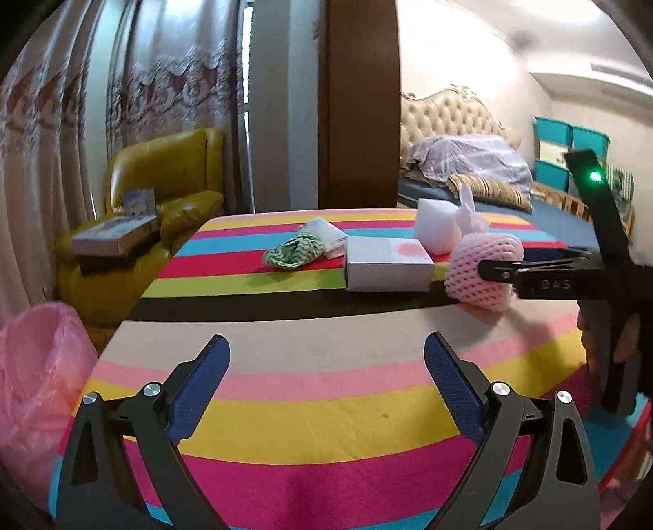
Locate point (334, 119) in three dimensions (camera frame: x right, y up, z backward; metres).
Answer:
(0.016, 0.442, -0.651)

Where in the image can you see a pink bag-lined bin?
[37,387]

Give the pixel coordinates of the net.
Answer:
(466,270)

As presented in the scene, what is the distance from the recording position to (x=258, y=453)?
0.372 feet

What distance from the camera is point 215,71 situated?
1.183 m

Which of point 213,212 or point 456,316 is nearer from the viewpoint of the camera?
point 456,316

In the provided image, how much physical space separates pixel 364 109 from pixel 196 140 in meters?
1.077

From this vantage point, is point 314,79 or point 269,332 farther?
point 314,79

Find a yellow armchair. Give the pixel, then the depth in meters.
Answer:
(163, 196), 1.191 meters

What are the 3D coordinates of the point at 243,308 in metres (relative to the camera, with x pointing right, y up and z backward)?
(-0.084, -0.039, -0.234)

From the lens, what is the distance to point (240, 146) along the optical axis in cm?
147.0

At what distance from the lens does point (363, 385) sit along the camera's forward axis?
0.159m

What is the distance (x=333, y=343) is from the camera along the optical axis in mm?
197

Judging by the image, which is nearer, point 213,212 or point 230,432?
point 230,432

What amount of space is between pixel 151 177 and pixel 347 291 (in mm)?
1477

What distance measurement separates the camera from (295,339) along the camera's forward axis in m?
0.200

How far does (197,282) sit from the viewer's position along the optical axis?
0.278 meters

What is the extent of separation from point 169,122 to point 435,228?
72.76 inches

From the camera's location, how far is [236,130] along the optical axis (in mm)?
1415

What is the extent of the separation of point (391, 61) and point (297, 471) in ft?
3.152
